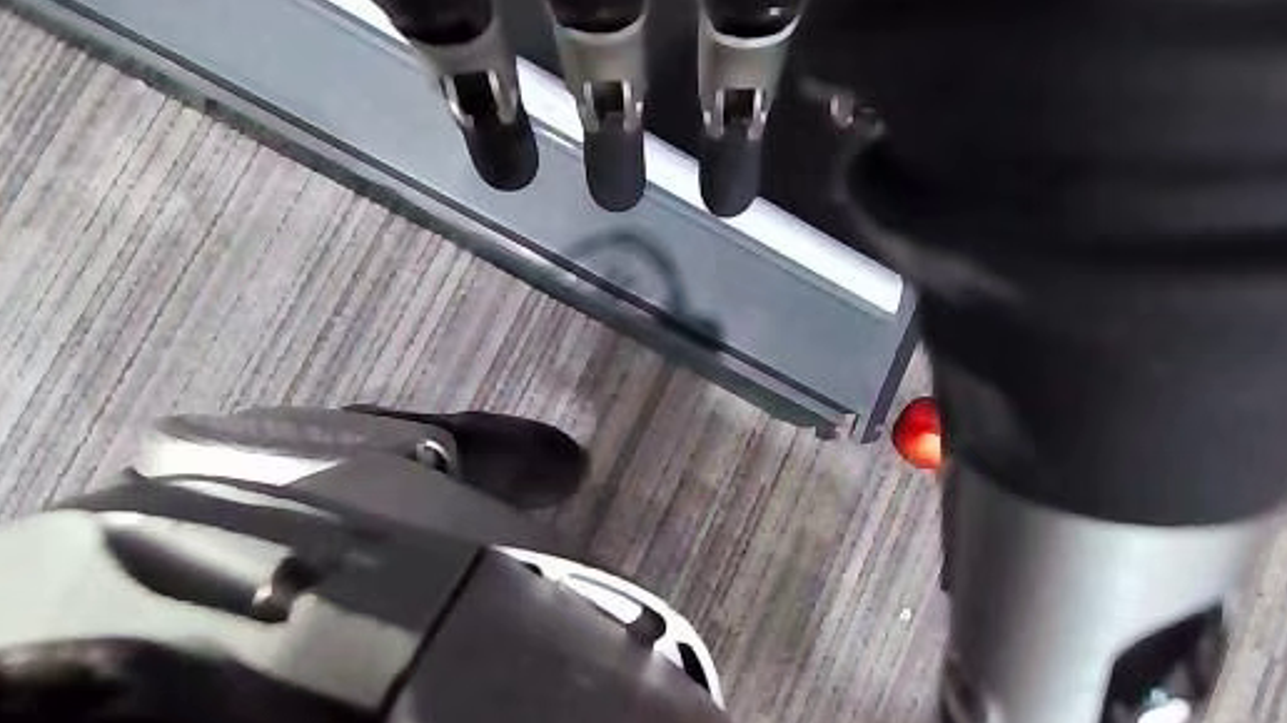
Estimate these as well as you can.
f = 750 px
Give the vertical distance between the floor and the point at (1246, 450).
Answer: 21.1in
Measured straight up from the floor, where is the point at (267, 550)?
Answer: 17.6in
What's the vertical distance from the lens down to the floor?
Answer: 23.3in
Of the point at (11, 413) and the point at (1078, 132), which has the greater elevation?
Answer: The point at (1078, 132)
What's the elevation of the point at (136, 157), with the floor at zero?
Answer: 0.0in
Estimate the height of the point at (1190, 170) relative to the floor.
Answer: 21.6in
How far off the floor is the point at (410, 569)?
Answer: 17.6in
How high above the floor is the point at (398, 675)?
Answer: 18.4in
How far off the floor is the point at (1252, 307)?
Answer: 21.4in
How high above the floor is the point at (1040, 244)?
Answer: 21.2in
